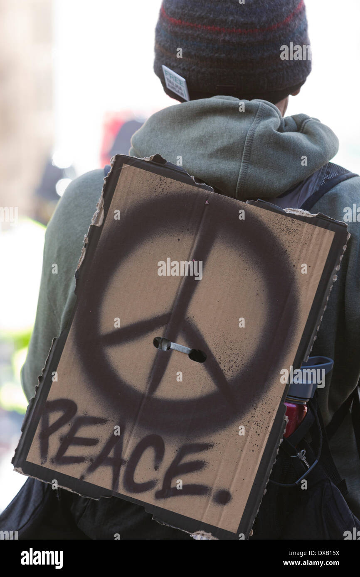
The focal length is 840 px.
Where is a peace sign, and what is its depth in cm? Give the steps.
Location: (134, 339)
Opposite edges: (150, 427), (213, 194)
Apparent size = sqrt((213 - 150)^2 + (427 - 194)^2) = 241 px
Real size ≈ 30.4 cm
Depth = focal length * real size / apparent size = 840 * 30.4 / 241 = 106.0 cm
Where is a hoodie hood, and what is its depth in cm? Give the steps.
Location: (238, 145)
Opposite edges: (136, 133), (333, 155)
Apparent size = sqrt((333 - 136)^2 + (155 - 133)^2) = 198 px
Real size ≈ 26.8 cm
Depth = focal length * real size / apparent size = 840 * 26.8 / 198 = 113.7 cm
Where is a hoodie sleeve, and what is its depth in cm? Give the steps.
Location: (59, 270)
Opposite edges: (26, 396), (85, 173)
Apparent size = sqrt((85 - 26)^2 + (396 - 173)^2) = 231 px
Real size ≈ 34.9 cm
Depth = focal length * real size / apparent size = 840 * 34.9 / 231 = 126.9 cm
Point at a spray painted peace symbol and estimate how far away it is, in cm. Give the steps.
Location: (178, 323)
Opposite edges: (145, 427), (221, 197)
Apparent size = sqrt((221 - 145)^2 + (427 - 197)^2) = 242 px
Real size ≈ 30.5 cm
Depth = focal length * real size / apparent size = 840 * 30.5 / 242 = 105.9 cm
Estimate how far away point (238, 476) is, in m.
1.047
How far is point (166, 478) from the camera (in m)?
1.061
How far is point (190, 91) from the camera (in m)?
1.222
